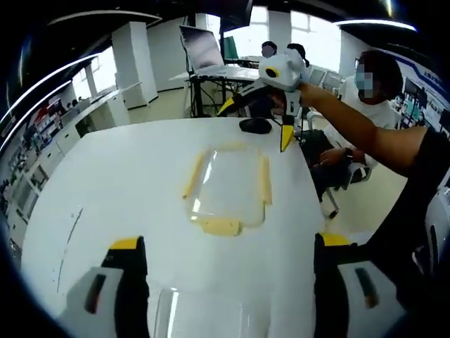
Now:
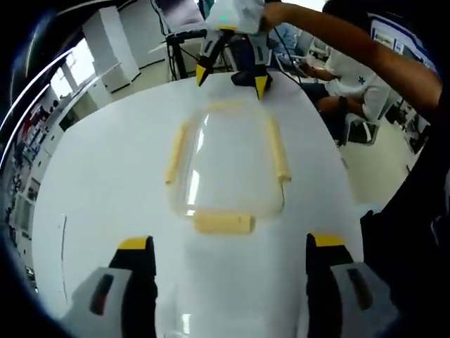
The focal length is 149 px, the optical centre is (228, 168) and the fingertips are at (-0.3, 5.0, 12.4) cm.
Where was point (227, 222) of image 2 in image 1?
[221, 226]
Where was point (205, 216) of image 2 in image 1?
[206, 221]
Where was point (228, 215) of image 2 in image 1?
[223, 221]
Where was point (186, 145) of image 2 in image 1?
[200, 171]
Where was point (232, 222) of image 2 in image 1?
[225, 226]
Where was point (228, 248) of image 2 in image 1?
[221, 244]
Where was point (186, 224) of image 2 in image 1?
[193, 226]
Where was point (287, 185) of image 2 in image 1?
[269, 207]
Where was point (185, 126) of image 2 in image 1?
[200, 157]
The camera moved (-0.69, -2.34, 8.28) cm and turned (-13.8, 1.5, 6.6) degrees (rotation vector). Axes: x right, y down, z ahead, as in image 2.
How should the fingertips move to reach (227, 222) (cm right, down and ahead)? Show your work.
In image 1: (221, 226)
Lens distortion: small
Without the rotation = (221, 226) rotated by (13.8, -1.5, -6.6) degrees = (222, 188)
Parallax in y = 188 - 222 = -34 px
Pixels from centre = 188 - 168 = 20 px
Depth = (focal length × move down - pixels from centre × move ahead) / parallax = (149 × (-2.34) - 20 × 8.28) / (-34) = (-348.66 - 165.6) / (-34) = -514.26 / (-34) = 15.1 cm
Right of the camera ≈ -0.1 cm
Down from the camera ≈ 5.7 cm
From the fingertips = (right, down, depth) - fingertips = (-0.1, 5.7, 15.1) - (-0.3, 5.0, 12.4) = (0.2, 0.7, 2.7) cm
Would closing now pinch that exact spot? no
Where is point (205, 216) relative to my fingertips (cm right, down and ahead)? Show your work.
In image 1: (206, 221)
Lens distortion: small
Without the rotation = (206, 221) rotated by (13.8, -1.5, -6.6) degrees = (207, 186)
Parallax in y = 186 - 216 = -30 px
Pixels from centre = 186 - 168 = 18 px
Depth = (focal length × move down - pixels from centre × move ahead) / parallax = (149 × (-2.34) - 18 × 8.28) / (-30) = (-348.66 - 149.04) / (-30) = -497.7 / (-30) = 16.6 cm
Right of the camera ≈ -2.7 cm
Down from the camera ≈ 5.6 cm
From the fingertips = (right, down, depth) - fingertips = (-2.7, 5.6, 16.6) - (-0.3, 5.0, 12.4) = (-2.4, 0.6, 4.2) cm
Would closing now pinch that exact spot? no
